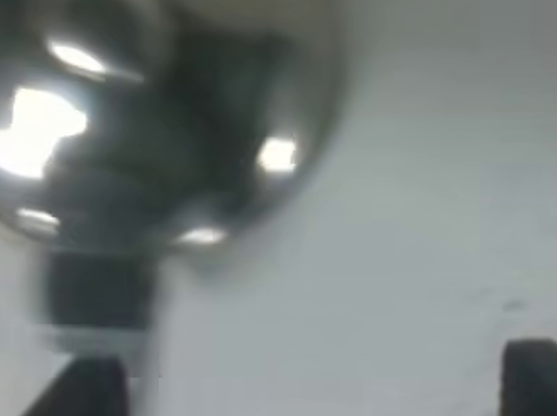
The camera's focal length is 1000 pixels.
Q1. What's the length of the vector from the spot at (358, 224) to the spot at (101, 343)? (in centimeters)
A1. 6.9 centimeters

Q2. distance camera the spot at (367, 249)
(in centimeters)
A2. 24.8 centimeters

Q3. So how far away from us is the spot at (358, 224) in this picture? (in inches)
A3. 9.7 inches

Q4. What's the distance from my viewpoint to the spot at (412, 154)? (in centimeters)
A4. 24.6 centimeters

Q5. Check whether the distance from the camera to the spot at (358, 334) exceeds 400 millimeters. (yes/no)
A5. no

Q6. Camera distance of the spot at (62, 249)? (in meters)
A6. 0.241 meters

